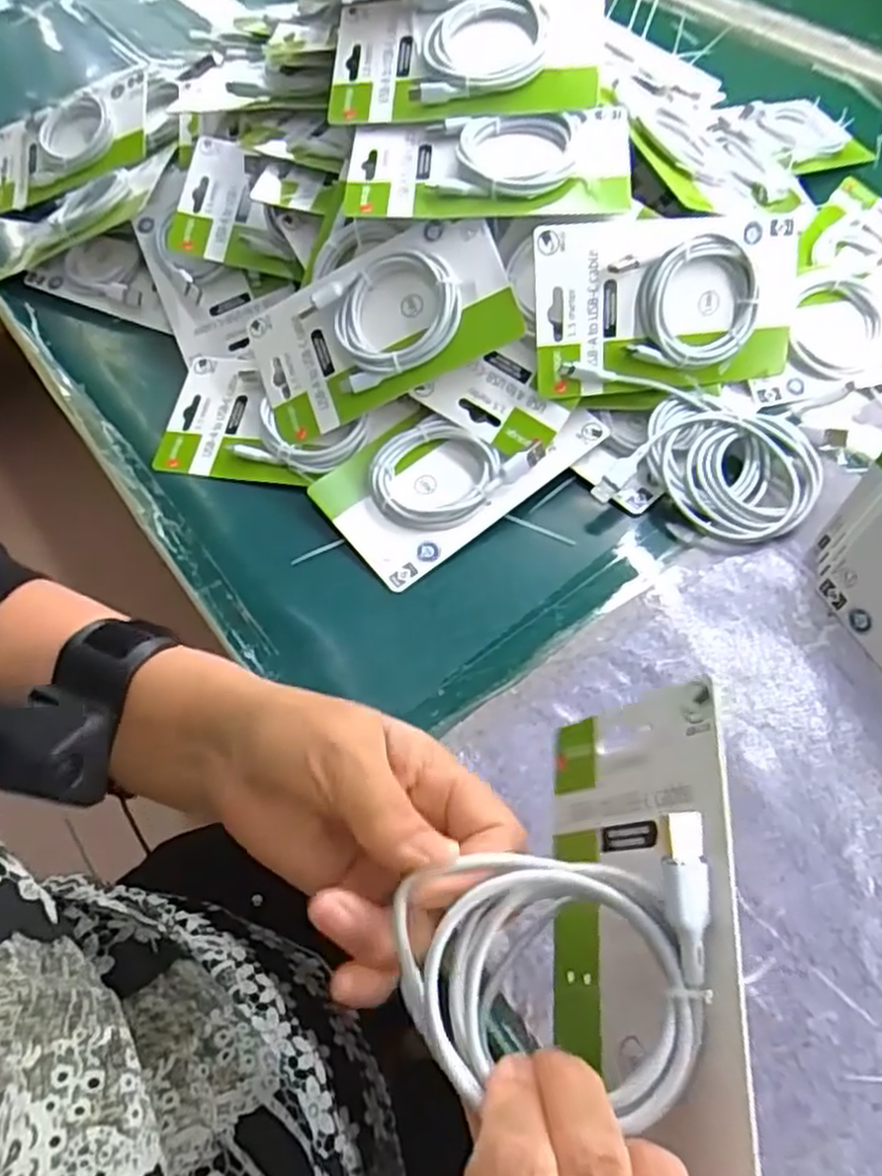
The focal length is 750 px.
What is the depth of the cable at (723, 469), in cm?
47.2
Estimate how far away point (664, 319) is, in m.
0.47
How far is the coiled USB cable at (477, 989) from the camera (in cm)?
22.2
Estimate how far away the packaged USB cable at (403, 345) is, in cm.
48.9
